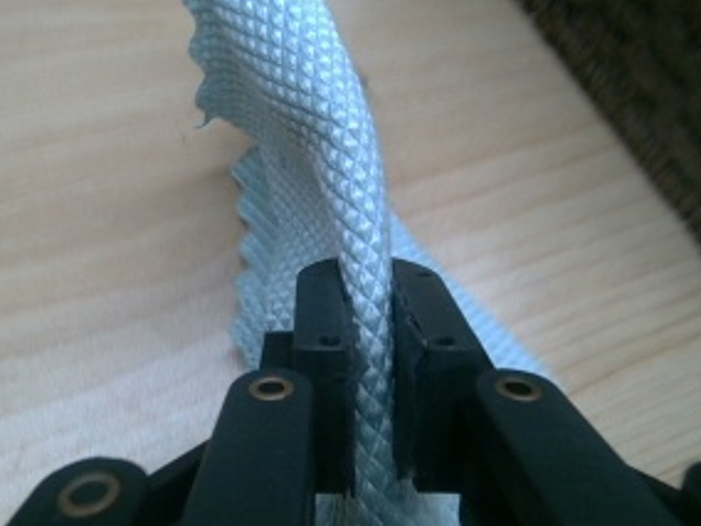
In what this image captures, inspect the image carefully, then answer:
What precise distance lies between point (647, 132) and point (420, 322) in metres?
0.141

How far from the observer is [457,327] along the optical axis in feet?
0.270

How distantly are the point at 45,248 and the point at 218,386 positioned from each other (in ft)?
0.206

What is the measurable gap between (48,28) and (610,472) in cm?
20.4

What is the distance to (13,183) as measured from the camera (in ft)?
0.491

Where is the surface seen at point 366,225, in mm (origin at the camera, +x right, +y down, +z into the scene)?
(3, -6, 95)

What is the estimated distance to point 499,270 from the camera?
159mm

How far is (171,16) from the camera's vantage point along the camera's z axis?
0.186 meters

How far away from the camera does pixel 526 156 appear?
179mm

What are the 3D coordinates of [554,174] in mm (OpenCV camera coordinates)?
(65, -28, 178)

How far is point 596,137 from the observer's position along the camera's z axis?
0.187m

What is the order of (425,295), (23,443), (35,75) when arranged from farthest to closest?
(35,75), (23,443), (425,295)

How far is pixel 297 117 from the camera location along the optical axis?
97 mm

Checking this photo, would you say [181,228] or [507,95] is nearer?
[181,228]

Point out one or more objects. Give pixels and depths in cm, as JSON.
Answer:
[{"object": "cloth", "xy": [329, 137], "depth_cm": 9.6}]

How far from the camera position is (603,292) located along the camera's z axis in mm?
161

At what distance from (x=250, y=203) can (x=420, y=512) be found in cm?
9.6

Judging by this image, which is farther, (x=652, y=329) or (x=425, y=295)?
(x=652, y=329)
